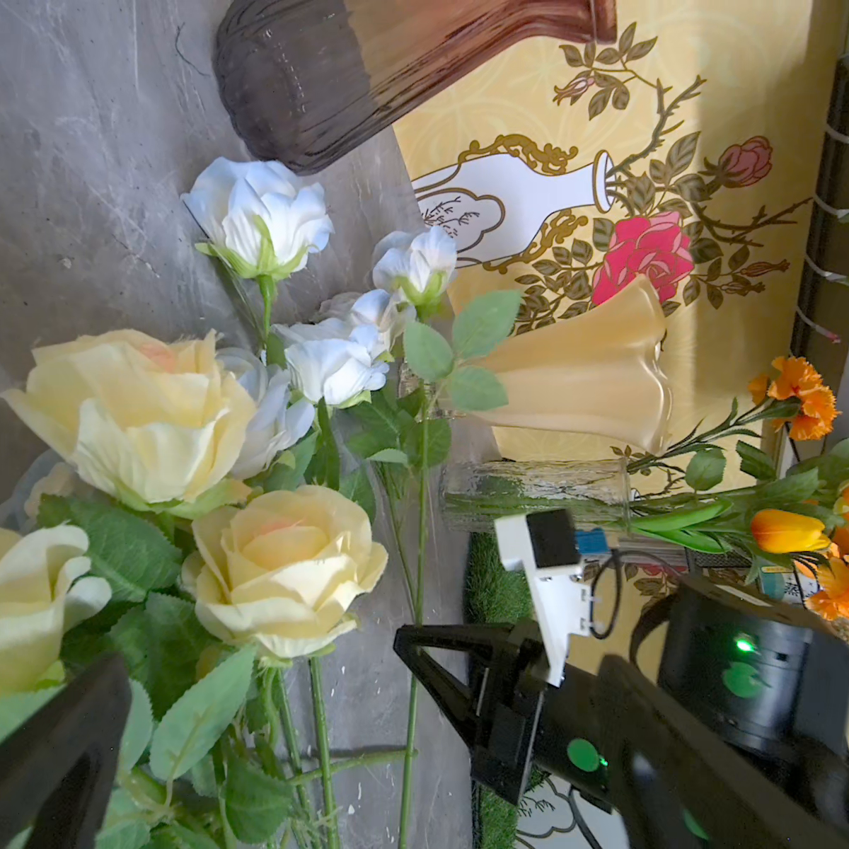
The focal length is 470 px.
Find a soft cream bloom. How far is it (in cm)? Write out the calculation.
Location: (276, 573)
Edge pixels: (196, 610), (370, 535)
Apparent size = sqrt((370 - 196)^2 + (610 - 535)^2) = 189 px
True size: about 7.3 cm
Distance = focal length * true size / apparent size = 470 * 7.3 / 189 = 18.2 cm
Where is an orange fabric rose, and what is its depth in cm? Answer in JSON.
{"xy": [786, 532], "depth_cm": 37.2}
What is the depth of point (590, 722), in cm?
25.9
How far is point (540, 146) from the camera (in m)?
0.529
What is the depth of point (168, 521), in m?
0.176
